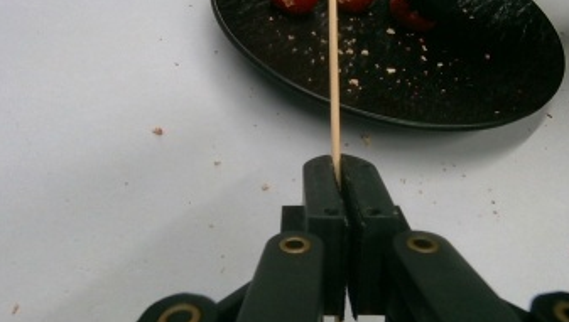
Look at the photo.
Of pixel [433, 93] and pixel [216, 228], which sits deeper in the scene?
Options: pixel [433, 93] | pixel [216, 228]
pixel [433, 93]

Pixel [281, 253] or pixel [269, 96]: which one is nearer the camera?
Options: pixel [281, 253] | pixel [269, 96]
pixel [281, 253]

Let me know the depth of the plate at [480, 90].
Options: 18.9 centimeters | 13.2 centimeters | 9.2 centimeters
18.9 centimeters

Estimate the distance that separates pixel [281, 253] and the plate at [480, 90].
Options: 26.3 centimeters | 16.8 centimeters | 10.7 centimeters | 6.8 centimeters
16.8 centimeters

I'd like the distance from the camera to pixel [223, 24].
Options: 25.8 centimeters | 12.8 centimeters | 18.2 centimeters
18.2 centimeters

